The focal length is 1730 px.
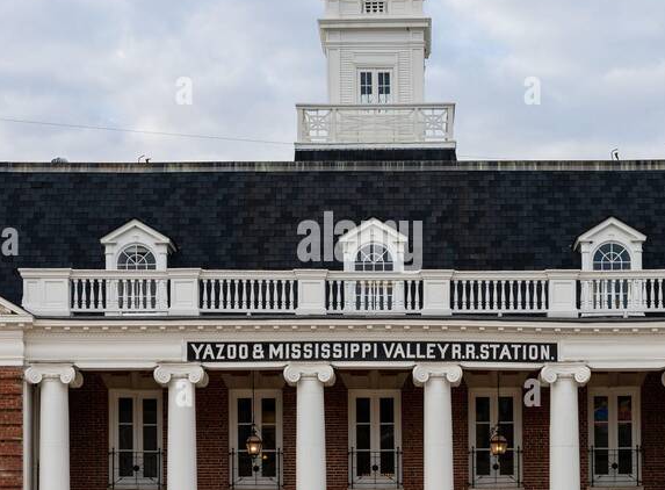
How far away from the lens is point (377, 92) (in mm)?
47509

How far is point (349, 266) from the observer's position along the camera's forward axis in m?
36.6

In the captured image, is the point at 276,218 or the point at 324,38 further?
the point at 324,38

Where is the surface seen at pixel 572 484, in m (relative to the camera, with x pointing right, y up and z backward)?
(4.83, -4.82, -34.67)

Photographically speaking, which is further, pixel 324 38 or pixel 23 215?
pixel 324 38

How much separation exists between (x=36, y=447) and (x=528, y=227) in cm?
1172

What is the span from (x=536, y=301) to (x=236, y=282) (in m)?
6.20

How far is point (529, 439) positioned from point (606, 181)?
6151mm

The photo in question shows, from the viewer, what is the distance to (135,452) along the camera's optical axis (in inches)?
1479

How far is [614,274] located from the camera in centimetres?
3550

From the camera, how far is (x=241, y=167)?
129 feet

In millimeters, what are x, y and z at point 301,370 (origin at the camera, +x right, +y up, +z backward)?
(-629, -2527, -34735)

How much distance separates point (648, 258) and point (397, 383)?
6.11 metres

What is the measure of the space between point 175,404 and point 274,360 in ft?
7.10

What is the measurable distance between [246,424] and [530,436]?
20.4 feet

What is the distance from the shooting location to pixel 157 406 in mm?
37726

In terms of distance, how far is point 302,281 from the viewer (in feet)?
115

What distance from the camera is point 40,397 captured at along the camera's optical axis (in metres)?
35.4

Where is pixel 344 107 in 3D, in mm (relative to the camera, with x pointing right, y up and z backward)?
(302, 3560, -45035)

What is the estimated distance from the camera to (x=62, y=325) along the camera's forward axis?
34807 mm
